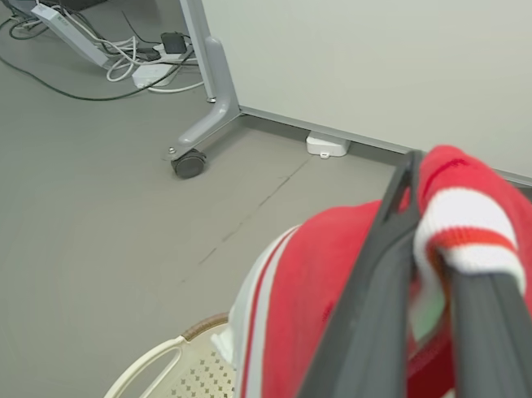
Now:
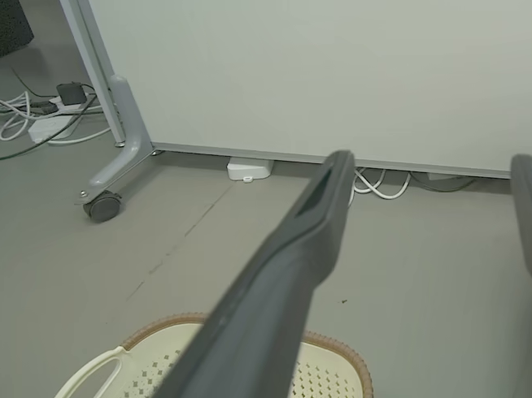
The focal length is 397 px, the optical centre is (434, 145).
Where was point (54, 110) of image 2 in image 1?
[157, 57]
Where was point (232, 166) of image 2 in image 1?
[311, 140]
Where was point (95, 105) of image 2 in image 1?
[193, 57]
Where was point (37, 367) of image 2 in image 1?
[110, 319]
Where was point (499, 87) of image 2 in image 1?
out of view
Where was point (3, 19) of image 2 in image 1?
out of view
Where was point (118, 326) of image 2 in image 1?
[187, 291]
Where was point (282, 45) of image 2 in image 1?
[376, 26]
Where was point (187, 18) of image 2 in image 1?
out of view
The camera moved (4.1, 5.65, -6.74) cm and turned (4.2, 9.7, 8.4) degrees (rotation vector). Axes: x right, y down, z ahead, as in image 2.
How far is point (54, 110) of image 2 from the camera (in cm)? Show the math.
Match in image 1: (157, 57)
Lens distortion: too large to triangulate
Depth ~ 111.0 cm
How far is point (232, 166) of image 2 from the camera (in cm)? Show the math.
Match in image 1: (311, 140)
Lens distortion: small
Without the rotation = (311, 140) rotated by (-4.2, -9.7, -8.4) degrees = (235, 194)
Shift in y = 194 - 166 = 28 px
Pixels from centre = 194 - 145 = 49 px
Depth = (focal length * move down - pixels from centre * move ahead) / shift = (397 * 5.65 - 49 * (-6.74)) / 28 = (2243.05 - (-330.26)) / 28 = 2573.31 / 28 = 91.9 cm
